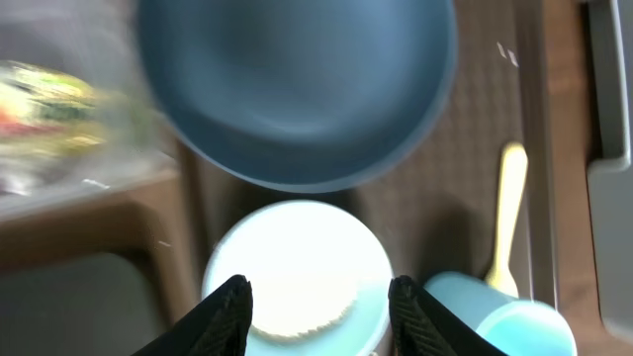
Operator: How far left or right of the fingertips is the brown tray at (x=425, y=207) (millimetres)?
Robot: right: 90
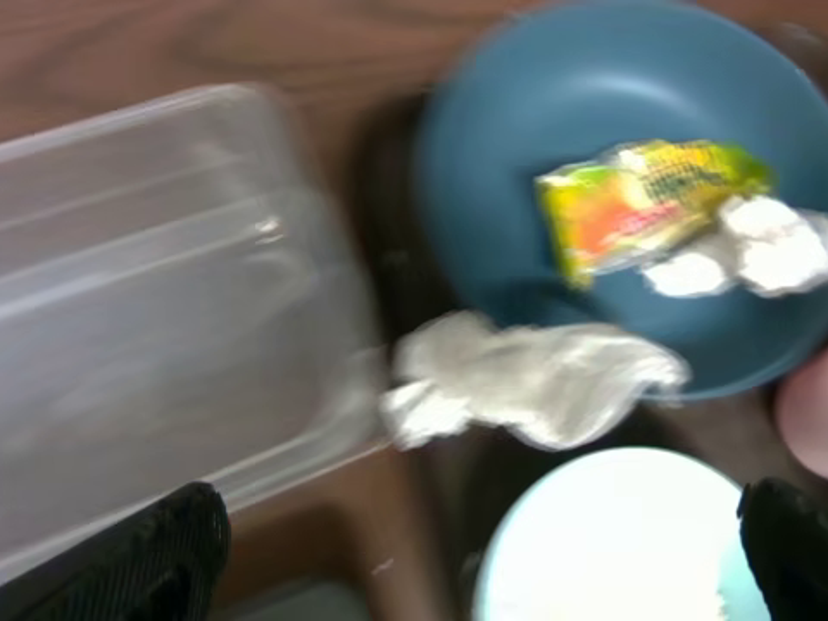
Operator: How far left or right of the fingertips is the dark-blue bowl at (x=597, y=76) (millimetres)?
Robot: right: 63
